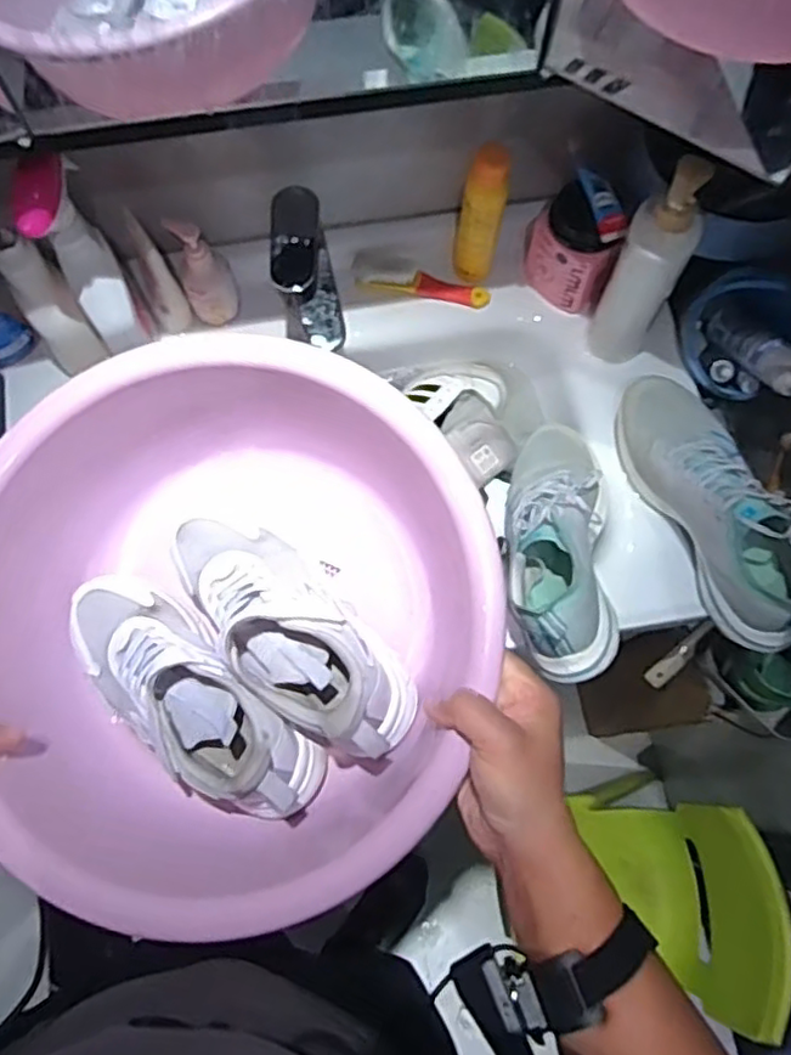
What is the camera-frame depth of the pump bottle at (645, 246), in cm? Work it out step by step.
Edges: (702, 158), (601, 359)
True size across the line of sight ~ 22.2 cm
Size in the image = sqrt((702 - 601)**2 + (359 - 158)**2) = 225 px
Focal length ~ 750 px
Depth = focal length * true size / size in the image = 750 * 22.2 / 225 = 74.0 cm
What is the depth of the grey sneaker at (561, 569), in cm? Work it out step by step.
Edges: (544, 424), (572, 684)
True size across the line of sight ~ 25.5 cm
Size in the image = sqrt((572 - 544)**2 + (684 - 424)**2) = 262 px
Depth = focal length * true size / size in the image = 750 * 25.5 / 262 = 73.0 cm
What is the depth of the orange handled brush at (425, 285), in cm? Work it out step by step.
Edges: (352, 267), (489, 291)
True size across the line of sight ~ 16.0 cm
Size in the image = sqrt((489 - 352)**2 + (291 - 267)**2) = 139 px
Depth = focal length * true size / size in the image = 750 * 16.0 / 139 = 86.3 cm
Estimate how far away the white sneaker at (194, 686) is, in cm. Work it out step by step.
Edges: (85, 585), (295, 815)
True size across the line of sight ~ 23.3 cm
Size in the image = sqrt((295 - 85)**2 + (815 - 585)**2) = 311 px
Depth = focal length * true size / size in the image = 750 * 23.3 / 311 = 56.2 cm
